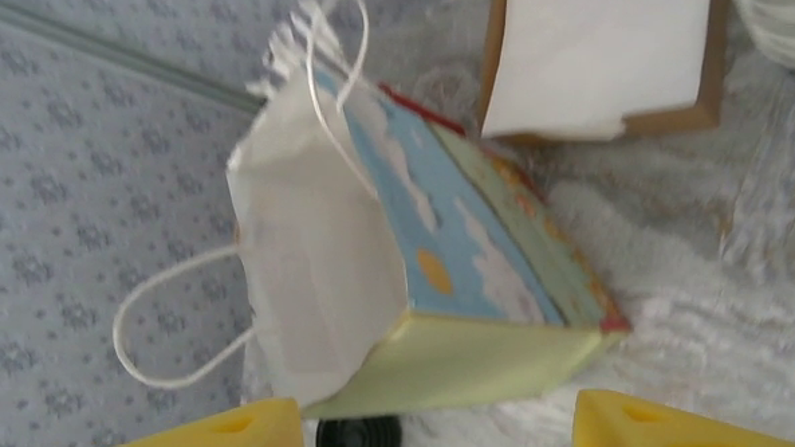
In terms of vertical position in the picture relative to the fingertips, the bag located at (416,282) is further up.
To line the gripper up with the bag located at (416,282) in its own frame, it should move 0.8 centimetres left and 6.7 centimetres down.
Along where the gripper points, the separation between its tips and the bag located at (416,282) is 15.2 centimetres.
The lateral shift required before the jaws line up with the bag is 0.8 centimetres left.
